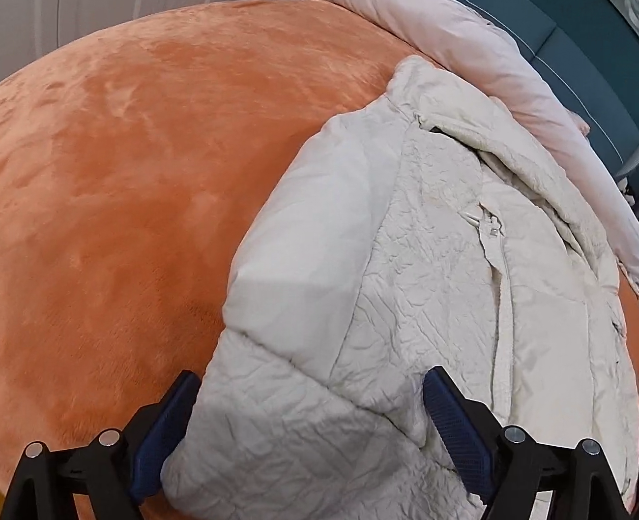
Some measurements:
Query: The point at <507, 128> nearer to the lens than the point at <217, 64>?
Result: nope
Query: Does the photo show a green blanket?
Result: nope
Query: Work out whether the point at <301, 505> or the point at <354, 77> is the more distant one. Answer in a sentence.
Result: Between the point at <301, 505> and the point at <354, 77>, the one lying at greater depth is the point at <354, 77>.
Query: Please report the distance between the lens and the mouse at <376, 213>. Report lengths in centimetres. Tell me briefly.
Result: I can't see the mouse here.
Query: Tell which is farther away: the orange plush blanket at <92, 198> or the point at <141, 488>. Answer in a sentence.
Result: Of the pair the orange plush blanket at <92, 198> and the point at <141, 488>, the one farther out is the orange plush blanket at <92, 198>.
